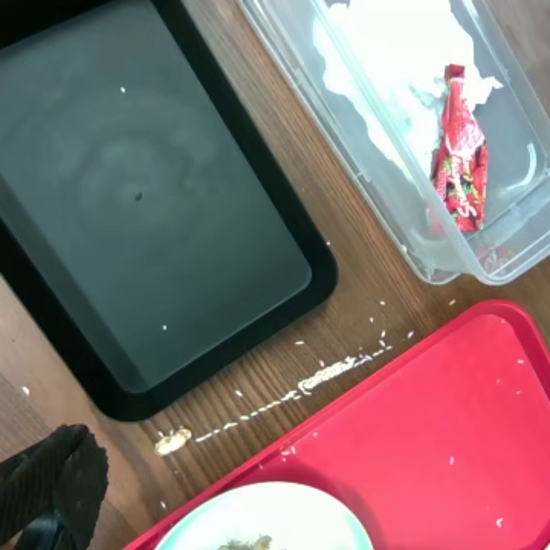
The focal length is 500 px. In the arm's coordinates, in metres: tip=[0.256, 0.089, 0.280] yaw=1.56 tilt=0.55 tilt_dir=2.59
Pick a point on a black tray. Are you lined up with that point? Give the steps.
Black tray: at (132, 213)
Where the gripper would land: (222, 321)
Offset right in the image ≈ -0.065 m
Offset up in the image ≈ 0.079 m
Image right, in the arm's axes = (cos(yaw), sin(yaw)) = (cos(1.56), sin(1.56)) = (0.011, 1.000)
Image up, in the arm's axes = (-sin(yaw), cos(yaw)) = (-1.000, 0.011)
Move = offset right · image right + offset up · image up = -0.065 · (0.011, 1.000) + 0.079 · (-1.000, 0.011) = (-0.080, -0.064) m
New position = tip + move = (0.256, 0.089) + (-0.080, -0.064) = (0.176, 0.025) m
Length of the move = √((-0.080)² + (-0.064)²) = 0.102 m
Lined up (within 0.02 m)? 0.102 ≥ 0.02, so no
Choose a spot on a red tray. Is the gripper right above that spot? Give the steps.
Red tray: at (440, 448)
Where the gripper would land: (222, 321)
Offset right in the image ≈ 0.186 m
Offset up in the image ≈ -0.113 m
Image right, in the arm's axes = (cos(yaw), sin(yaw)) = (cos(1.56), sin(1.56)) = (0.011, 1.000)
Image up, in the arm's axes = (-sin(yaw), cos(yaw)) = (-1.000, 0.011)
Move = offset right · image right + offset up · image up = 0.186 · (0.011, 1.000) + (-0.113) · (-1.000, 0.011) = (0.115, 0.185) m
New position = tip + move = (0.256, 0.089) + (0.115, 0.185) = (0.371, 0.274) m
Length of the move = √(0.115² + 0.185²) = 0.218 m
Lined up (within 0.02 m)? 0.218 ≥ 0.02, so no
